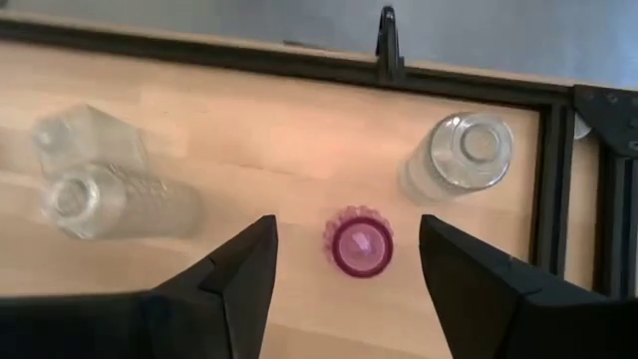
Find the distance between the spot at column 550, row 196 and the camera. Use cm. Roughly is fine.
28 centimeters
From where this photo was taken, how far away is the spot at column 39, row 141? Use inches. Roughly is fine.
10 inches
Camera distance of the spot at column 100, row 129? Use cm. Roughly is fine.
27 centimeters
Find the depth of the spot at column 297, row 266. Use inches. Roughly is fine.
12 inches
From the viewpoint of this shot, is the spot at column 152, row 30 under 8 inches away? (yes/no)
no
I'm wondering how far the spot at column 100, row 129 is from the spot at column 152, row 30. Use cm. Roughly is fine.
14 centimeters
